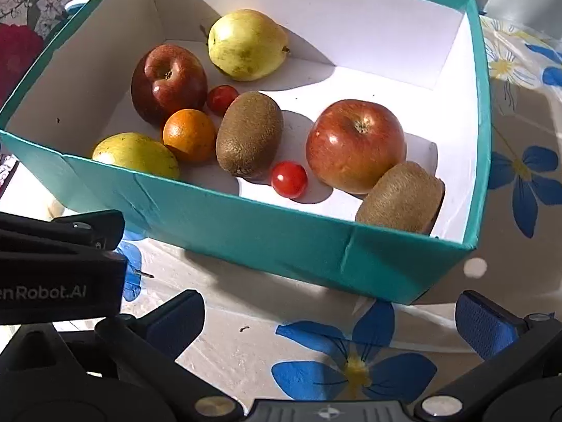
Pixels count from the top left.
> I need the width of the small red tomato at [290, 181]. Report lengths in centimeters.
around 2.7 cm
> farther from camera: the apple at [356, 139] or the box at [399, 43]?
the box
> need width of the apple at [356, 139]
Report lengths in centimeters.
around 6.7 cm
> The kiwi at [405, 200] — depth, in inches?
around 9.1 in
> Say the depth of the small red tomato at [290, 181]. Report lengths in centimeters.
around 26.7 cm
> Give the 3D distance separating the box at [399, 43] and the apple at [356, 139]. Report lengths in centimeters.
around 12.1 cm
